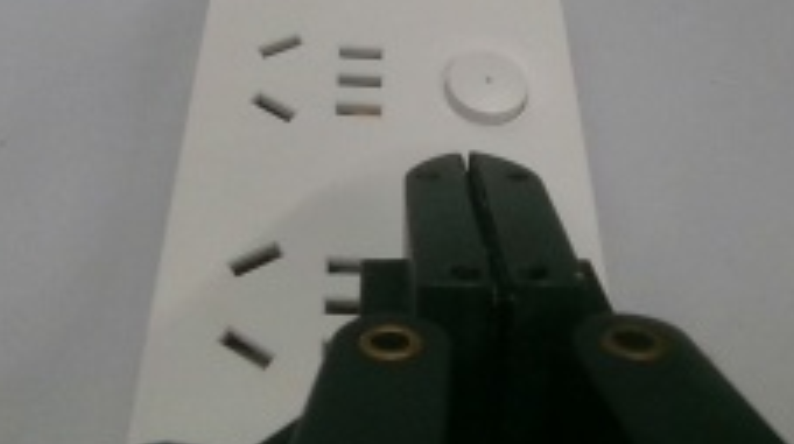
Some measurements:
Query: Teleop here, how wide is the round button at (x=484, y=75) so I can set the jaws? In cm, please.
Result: Best guess: 1.4 centimeters.
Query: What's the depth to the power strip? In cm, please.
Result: About 13.7 centimeters from the camera.
